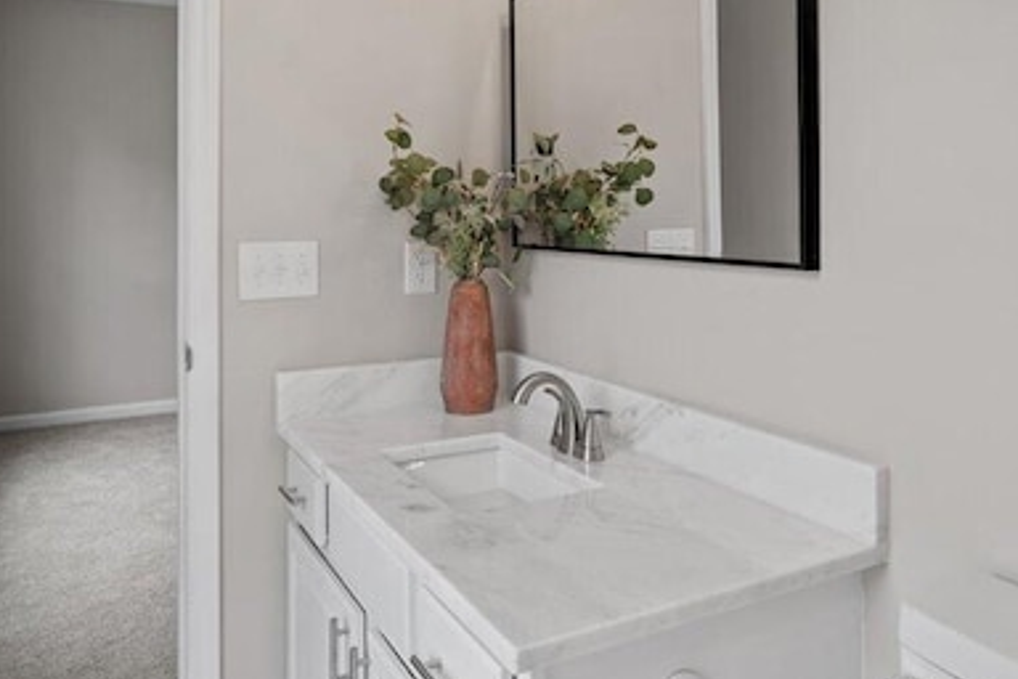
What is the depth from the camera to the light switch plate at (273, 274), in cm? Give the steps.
Edges: (237, 270), (319, 270)
Actual span across the view ≈ 17.9 cm
Apparent span = 319 − 237 = 82 px
Focal length ≈ 870 px
Depth = focal length × actual span ÷ apparent span = 870 × 17.9 ÷ 82 = 189.9 cm
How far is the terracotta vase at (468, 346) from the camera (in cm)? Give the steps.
Edges: (469, 277), (468, 416)
Actual span across the view ≈ 30.4 cm
Apparent span = √((469 − 468)² + (416 − 277)²) = 139 px
Depth = focal length × actual span ÷ apparent span = 870 × 30.4 ÷ 139 = 190.3 cm
